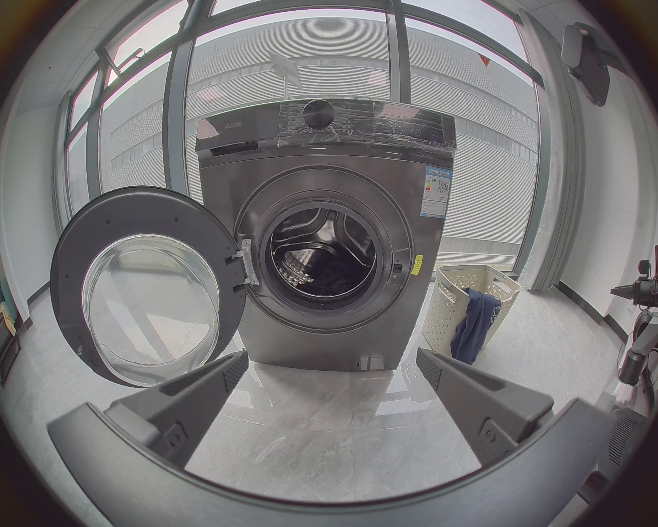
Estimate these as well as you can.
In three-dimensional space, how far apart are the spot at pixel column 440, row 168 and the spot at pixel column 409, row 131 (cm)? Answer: 10.2
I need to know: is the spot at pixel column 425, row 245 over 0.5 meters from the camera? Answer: no
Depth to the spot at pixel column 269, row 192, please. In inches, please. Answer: 14.2
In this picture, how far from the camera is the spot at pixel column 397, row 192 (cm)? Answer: 34.4
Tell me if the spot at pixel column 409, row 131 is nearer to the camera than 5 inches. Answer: no
